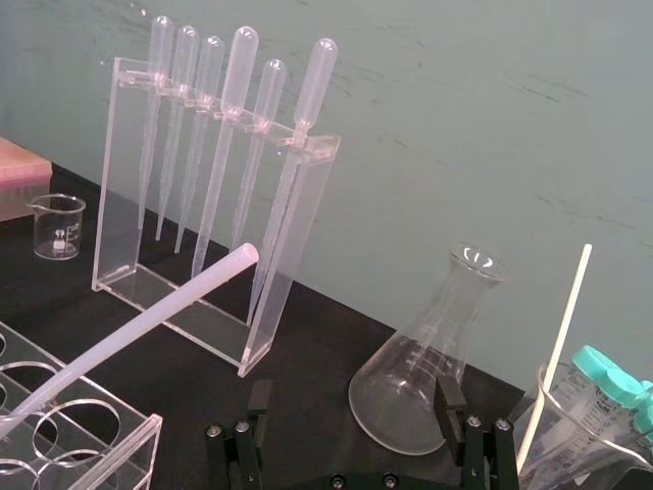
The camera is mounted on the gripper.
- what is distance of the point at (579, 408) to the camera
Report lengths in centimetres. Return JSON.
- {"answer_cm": 26.4}
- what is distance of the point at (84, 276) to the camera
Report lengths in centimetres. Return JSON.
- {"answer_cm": 35.1}
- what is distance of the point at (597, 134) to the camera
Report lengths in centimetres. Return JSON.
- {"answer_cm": 52.4}
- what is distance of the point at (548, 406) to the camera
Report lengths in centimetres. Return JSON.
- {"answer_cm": 25.7}
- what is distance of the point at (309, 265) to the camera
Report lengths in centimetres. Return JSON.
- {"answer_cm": 75.3}
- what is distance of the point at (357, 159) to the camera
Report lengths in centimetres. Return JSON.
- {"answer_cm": 65.6}
